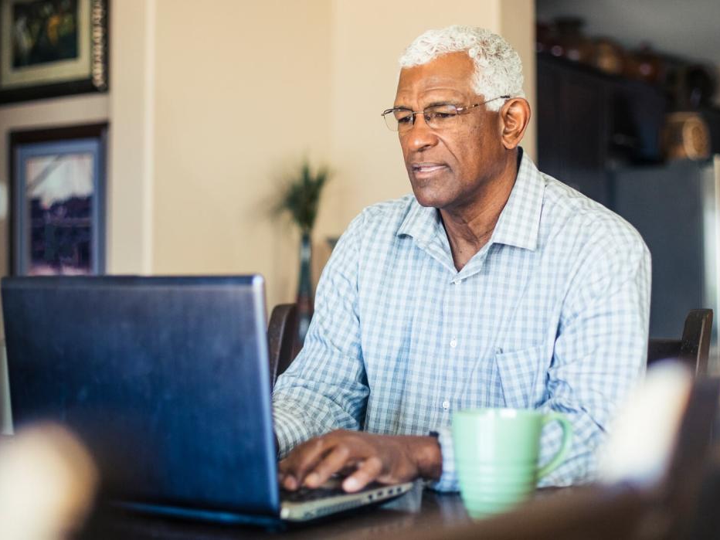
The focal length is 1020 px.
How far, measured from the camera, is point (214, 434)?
0.85 metres

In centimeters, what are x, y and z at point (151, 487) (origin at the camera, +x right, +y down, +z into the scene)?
(-18, 19, 90)

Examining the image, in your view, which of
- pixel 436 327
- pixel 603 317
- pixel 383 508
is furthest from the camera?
pixel 436 327

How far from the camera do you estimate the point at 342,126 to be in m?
4.31

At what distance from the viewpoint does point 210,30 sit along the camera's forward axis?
3.77m

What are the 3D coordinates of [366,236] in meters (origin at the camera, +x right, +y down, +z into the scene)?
(0.01, -0.05, 1.64)

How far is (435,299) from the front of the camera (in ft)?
5.03

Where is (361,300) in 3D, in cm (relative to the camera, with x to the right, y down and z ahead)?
(0, 5, 158)

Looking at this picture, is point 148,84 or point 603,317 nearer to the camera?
point 603,317

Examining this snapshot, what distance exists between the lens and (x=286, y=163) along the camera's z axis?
4092mm

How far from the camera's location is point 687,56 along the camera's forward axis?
635 centimetres

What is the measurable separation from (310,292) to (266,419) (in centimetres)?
311

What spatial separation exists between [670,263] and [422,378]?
11.9 feet

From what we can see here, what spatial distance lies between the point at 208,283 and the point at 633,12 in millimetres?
4791

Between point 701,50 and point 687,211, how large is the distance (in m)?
1.79

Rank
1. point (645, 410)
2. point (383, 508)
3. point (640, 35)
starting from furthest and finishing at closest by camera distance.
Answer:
1. point (640, 35)
2. point (383, 508)
3. point (645, 410)

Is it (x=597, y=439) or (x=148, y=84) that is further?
(x=148, y=84)

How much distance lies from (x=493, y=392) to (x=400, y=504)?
0.47 metres

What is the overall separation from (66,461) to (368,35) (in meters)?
3.47

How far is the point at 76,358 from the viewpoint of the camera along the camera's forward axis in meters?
0.93

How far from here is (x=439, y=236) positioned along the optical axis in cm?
159

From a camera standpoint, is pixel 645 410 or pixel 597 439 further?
pixel 597 439

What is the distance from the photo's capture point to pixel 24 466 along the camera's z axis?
3.57 feet
